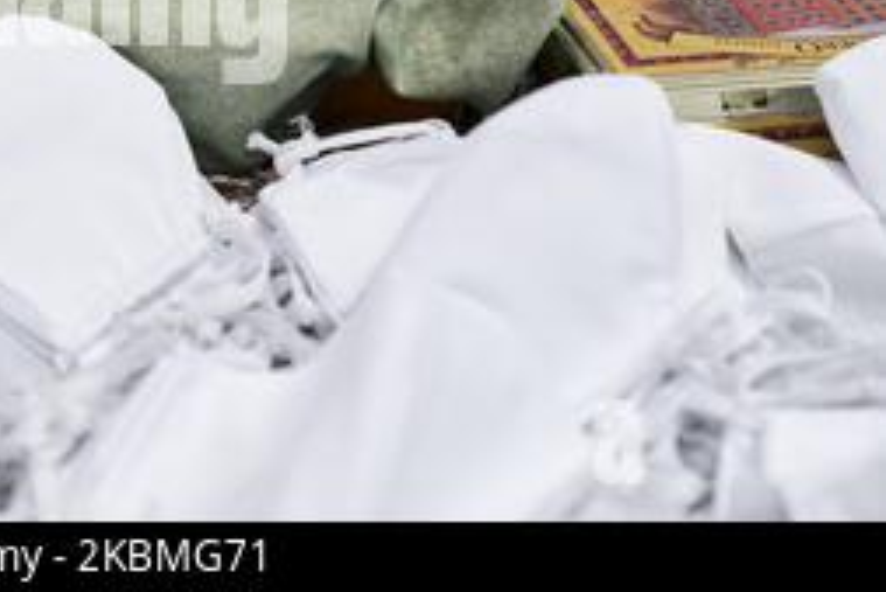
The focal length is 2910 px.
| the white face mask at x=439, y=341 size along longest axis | 20.2 cm |
